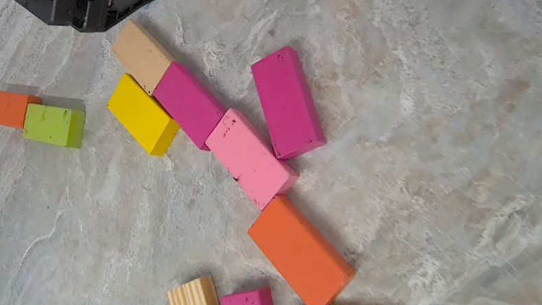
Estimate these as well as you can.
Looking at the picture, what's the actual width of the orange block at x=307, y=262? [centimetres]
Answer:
3 cm
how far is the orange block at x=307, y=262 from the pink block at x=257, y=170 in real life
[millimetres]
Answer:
60 mm
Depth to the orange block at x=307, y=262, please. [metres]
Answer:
0.26 m
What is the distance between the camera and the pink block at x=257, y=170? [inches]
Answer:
11 in
